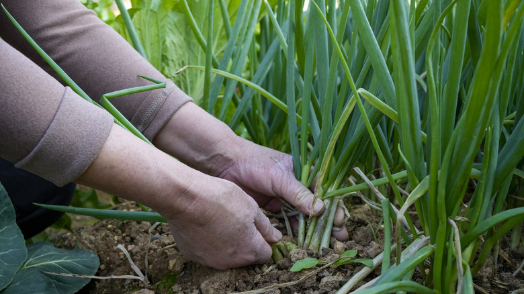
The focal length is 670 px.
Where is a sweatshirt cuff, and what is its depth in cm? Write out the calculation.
Position in the image: (69, 141)
Edges: (41, 176), (96, 106)
Size in pixels = sqrt((96 - 41)**2 + (176 - 106)**2) = 89 px
Physical size ~ 10.5 cm
Depth = focal length * physical size / size in pixels = 670 * 10.5 / 89 = 79.0 cm
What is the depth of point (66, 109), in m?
0.78
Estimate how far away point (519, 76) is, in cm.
82.0
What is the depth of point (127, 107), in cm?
105.2
